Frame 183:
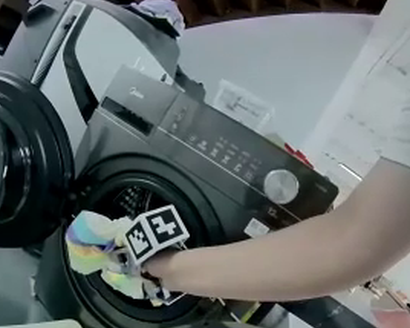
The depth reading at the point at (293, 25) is 181.1 cm.
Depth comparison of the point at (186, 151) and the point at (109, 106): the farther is the point at (109, 106).
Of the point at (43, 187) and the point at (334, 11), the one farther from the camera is the point at (334, 11).
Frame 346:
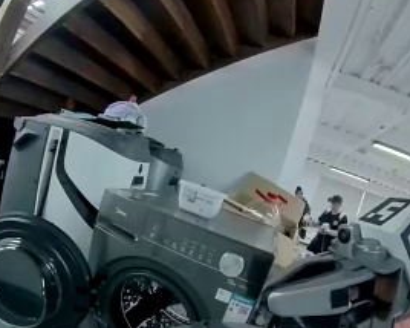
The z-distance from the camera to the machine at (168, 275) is 62.1 cm.
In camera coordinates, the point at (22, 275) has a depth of 54.5 cm.
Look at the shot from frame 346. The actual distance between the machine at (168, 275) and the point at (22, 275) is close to 47.0 cm.
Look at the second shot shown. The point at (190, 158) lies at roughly 218.6 cm from the camera.
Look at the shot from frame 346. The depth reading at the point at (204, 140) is 217.0 cm.
